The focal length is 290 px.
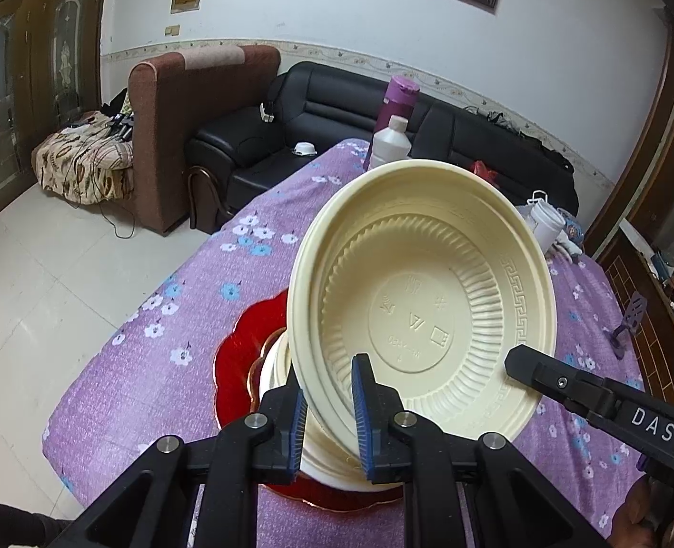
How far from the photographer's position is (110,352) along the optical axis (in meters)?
0.214

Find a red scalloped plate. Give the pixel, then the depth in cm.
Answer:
(238, 355), 21.7 cm

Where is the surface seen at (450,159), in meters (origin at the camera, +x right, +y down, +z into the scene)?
(0.597, -0.602, 1.376)

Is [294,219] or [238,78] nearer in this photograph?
[294,219]

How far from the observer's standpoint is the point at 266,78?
1.450 metres

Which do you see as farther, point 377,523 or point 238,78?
point 238,78

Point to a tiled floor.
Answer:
(34, 284)

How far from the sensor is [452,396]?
14.6cm

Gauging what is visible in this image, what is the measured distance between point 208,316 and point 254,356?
79mm

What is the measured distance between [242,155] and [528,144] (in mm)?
1522

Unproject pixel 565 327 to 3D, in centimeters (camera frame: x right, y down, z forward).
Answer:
(41.8, 9.2, 40.9)

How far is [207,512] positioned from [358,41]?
194.7 cm

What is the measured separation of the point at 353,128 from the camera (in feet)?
4.699

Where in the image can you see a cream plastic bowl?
(419, 308)

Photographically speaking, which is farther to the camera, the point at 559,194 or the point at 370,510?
the point at 559,194

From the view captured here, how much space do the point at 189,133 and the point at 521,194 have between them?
5.688 feet

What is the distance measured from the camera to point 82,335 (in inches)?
34.53

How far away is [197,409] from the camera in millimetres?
207

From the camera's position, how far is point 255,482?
5.9 cm

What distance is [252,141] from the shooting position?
49.08 inches
